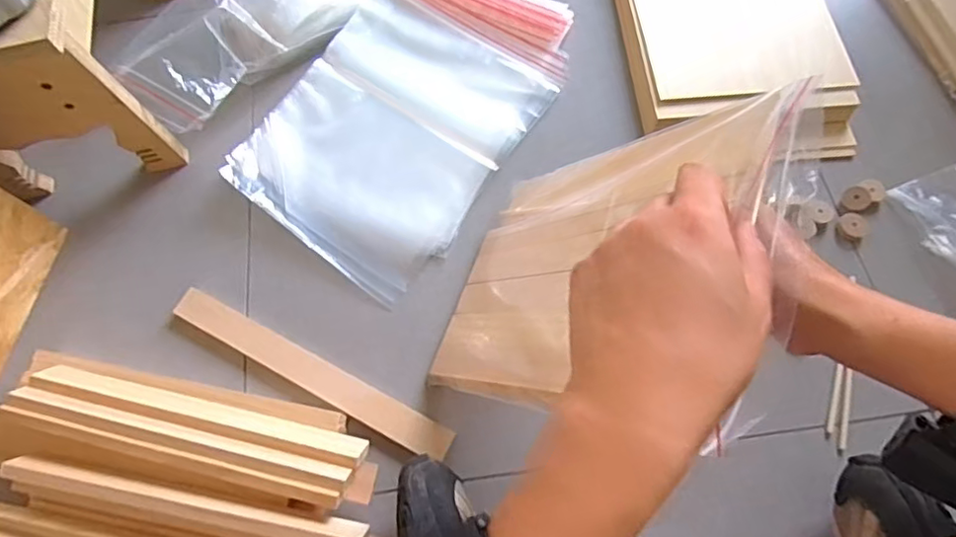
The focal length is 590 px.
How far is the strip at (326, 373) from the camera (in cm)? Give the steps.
Edges: (180, 298), (447, 450)
Actual span ≈ 28.9 cm
Apparent span = sqrt((447 - 180)^2 + (450 - 298)^2) = 307 px
Distance = focal length * actual span / apparent span = 590 * 28.9 / 307 = 55.5 cm
